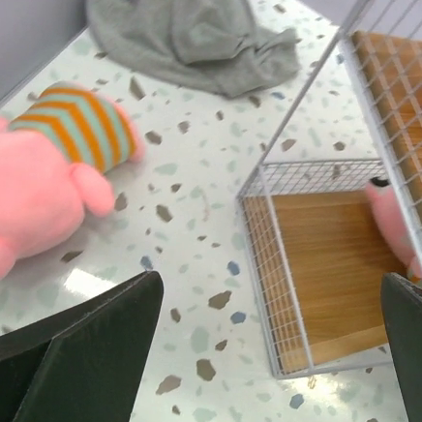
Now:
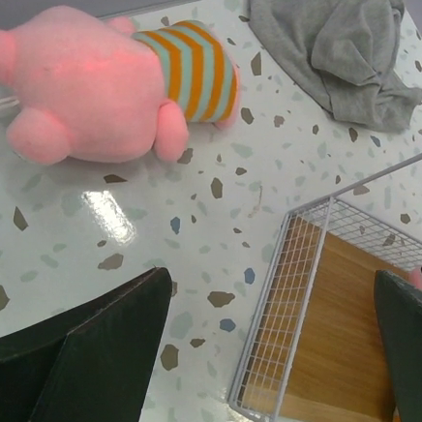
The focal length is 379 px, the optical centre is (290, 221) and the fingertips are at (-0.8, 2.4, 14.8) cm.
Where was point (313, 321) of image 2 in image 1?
[307, 274]
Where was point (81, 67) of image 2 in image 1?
out of view
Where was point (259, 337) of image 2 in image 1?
[269, 311]
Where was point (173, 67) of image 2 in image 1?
[60, 134]
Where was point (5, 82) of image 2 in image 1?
out of view
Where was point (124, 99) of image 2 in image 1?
[33, 185]
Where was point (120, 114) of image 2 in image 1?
[39, 200]
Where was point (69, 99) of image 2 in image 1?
out of view
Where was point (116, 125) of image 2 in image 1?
[42, 210]
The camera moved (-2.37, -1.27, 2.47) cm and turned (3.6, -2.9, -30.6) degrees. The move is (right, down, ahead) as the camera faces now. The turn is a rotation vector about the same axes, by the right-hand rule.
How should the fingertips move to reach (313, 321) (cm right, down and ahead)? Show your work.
Match in image 1: (307, 274)
Lens distortion: small
Without the rotation = (307, 274) rotated by (-3.6, 2.9, 30.6) degrees = (290, 304)
Parallax in x = 290 − 313 = -23 px
Pixels from centre = 290 − 290 = 0 px
Depth = (focal length × move right − pixels from centre × move ahead) / parallax = (379 × (-2.37) − 0 × 2.47) / (-23) = (-898.23 − 0) / (-23) = -898.23 / (-23) = 39.1 cm
Right of the camera = (x − centre x) × depth / focal length = (313 − 290) × 39.1 / 379 = 2.4 cm
Down from the camera = (y − centre y) × depth / focal length = (321 − 221) × 39.1 / 379 = 10.3 cm
From the fingertips = (right, down, depth) − fingertips = (2.4, 10.3, 39.1) − (-0.8, 2.4, 14.8) = (3.2, 7.9, 24.3) cm
Between the fingers? no
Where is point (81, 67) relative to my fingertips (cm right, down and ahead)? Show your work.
Match in image 1: out of view, so can't triangulate
Depth by eye ≈ 24.5 cm
Right of the camera ≈ -13.7 cm
Down from the camera ≈ -10.1 cm
From the fingertips = (right, down, depth) − fingertips = (-13.7, -10.1, 24.5) − (-0.8, 2.4, 14.8) = (-12.9, -12.5, 9.7) cm
Between the fingers? no
